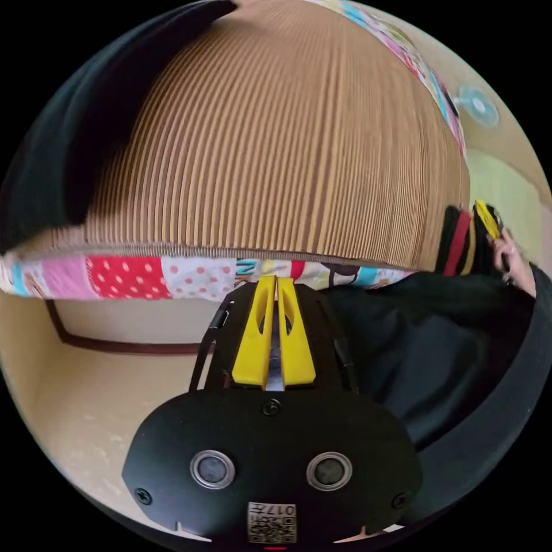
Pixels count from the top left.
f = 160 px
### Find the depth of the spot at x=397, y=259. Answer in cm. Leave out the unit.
34.7

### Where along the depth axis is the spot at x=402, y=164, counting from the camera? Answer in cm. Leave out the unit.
24.7

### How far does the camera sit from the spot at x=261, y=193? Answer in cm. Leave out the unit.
17.6

